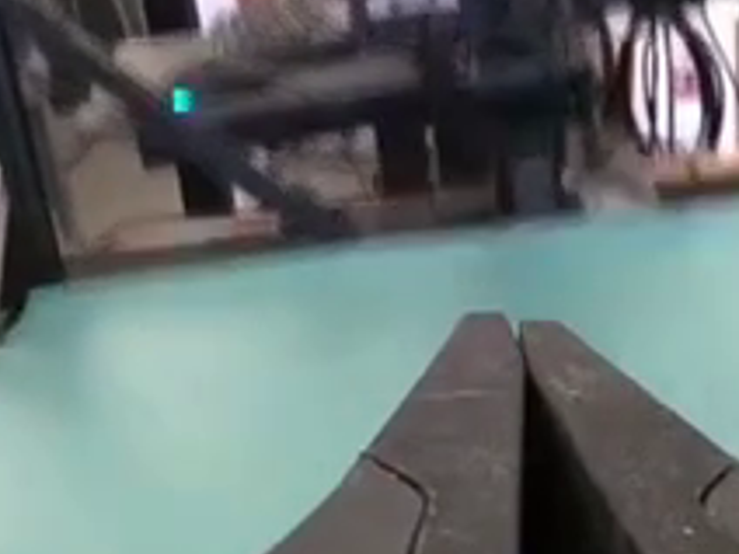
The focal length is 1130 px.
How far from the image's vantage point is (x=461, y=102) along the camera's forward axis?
2.592ft

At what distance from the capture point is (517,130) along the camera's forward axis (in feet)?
2.603

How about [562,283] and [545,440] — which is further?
[562,283]

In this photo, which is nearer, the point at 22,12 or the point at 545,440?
the point at 545,440

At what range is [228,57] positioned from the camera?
1284mm

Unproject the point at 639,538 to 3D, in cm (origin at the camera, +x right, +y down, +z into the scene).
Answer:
(1.6, 1.5, 6.6)

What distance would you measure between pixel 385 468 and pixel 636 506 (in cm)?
1.6

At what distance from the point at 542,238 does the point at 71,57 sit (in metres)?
0.354

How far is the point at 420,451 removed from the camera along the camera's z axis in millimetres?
78

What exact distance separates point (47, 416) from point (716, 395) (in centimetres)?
37.0

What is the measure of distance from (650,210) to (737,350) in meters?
0.218

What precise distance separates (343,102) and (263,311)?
1.652 feet

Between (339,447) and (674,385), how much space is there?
0.573 feet

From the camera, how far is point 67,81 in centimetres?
81.0

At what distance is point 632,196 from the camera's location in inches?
32.47

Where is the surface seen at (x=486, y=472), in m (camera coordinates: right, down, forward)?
(0.008, 0.012, 0.074)

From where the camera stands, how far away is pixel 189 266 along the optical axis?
0.839m

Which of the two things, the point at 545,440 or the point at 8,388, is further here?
the point at 8,388

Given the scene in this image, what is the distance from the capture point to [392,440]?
0.256ft

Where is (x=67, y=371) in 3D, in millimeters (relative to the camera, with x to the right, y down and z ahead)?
(-184, 57, 712)

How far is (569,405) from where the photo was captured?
85mm
